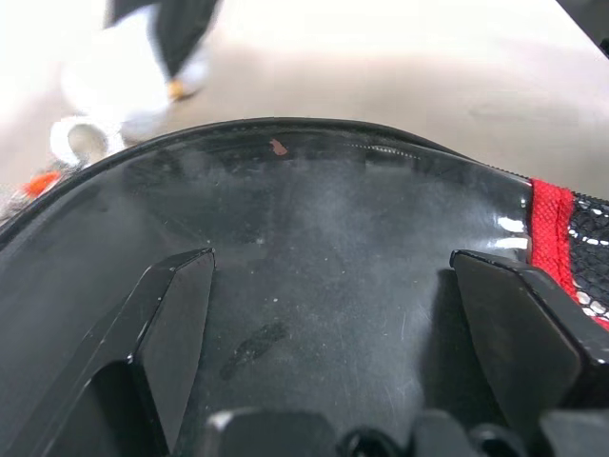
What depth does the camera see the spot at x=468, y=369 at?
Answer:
roughly 9.1 cm
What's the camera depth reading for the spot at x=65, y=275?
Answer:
roughly 10.6 cm
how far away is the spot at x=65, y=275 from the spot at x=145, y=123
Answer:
roughly 7.7 cm
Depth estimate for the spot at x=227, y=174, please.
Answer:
roughly 13.2 cm
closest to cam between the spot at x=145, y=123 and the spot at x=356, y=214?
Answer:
the spot at x=356, y=214
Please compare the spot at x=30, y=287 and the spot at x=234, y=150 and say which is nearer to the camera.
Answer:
the spot at x=30, y=287
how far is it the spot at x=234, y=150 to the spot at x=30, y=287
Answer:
roughly 7.4 cm
